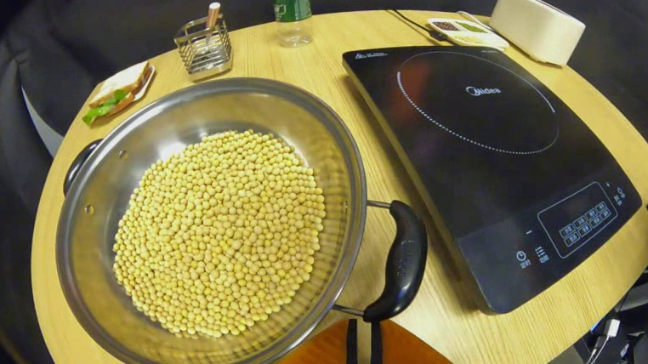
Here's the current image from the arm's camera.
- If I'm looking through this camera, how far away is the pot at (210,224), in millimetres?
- 212 mm
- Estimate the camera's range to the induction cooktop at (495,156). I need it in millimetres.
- 192 mm
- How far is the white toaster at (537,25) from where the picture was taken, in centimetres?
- 31.8 cm
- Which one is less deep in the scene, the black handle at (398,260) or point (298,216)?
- the black handle at (398,260)
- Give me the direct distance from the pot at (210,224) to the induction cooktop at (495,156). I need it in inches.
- 9.8 in
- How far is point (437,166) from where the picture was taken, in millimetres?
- 192 mm
